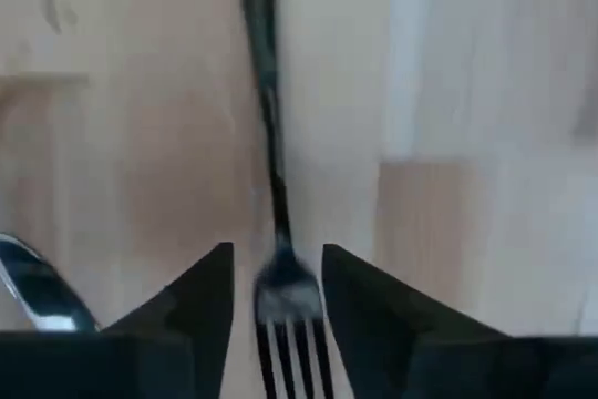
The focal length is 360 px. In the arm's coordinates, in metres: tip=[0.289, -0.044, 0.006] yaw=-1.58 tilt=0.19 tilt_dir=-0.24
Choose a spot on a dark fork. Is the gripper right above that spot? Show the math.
Dark fork: at (275, 276)
Spot straight below the gripper: (274, 242)
Gap right in the picture ≈ 0.000 m
Gap up in the picture ≈ -0.013 m
Picture right, in the arm's axes = (cos(yaw), sin(yaw)) = (cos(-1.58), sin(-1.58)) = (-0.009, -1.000)
Picture up, in the arm's axes = (-sin(yaw), cos(yaw)) = (1.000, -0.009)
Move = gap right × picture right + gap up × picture up = 0.000 × (-0.009, -1.000) + (-0.013) × (1.000, -0.009) = (-0.013, 0.000) m
New position = tip + move = (0.289, -0.044) + (-0.013, 0.000) = (0.276, -0.044) m
Length of the move = √((-0.013)² + 0.000²) = 0.013 m
Lined up (within 0.02 m)? 0.013 < 0.02, so yes
